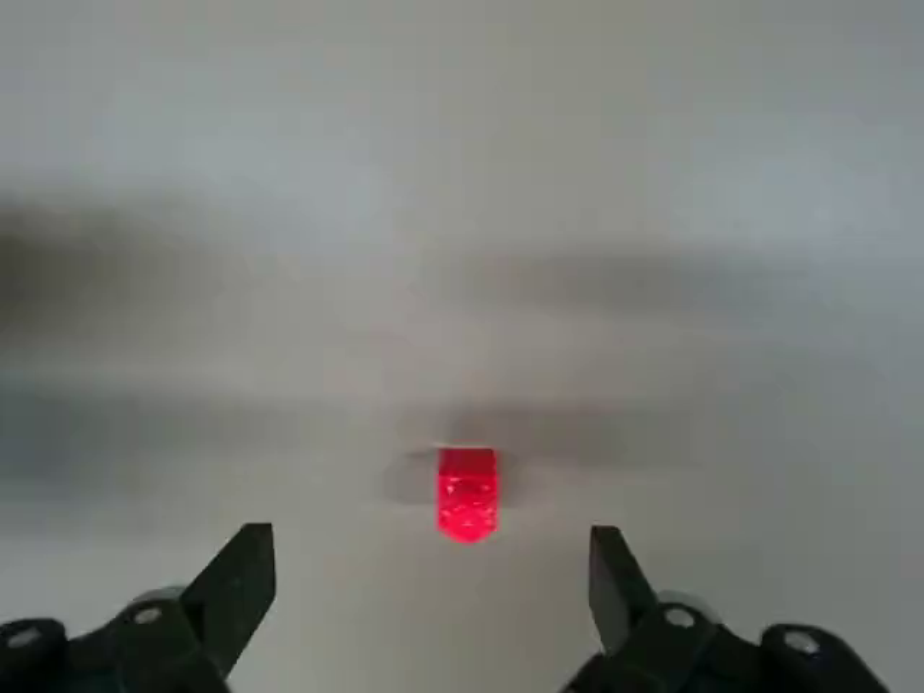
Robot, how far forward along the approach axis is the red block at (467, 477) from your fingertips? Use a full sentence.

The gripper's remaining advance to be level with the red block at (467, 477) is 12.4 cm.

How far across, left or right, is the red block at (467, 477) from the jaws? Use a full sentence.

To line the gripper up with the red block at (467, 477), it needs to move 0.7 cm to the right.

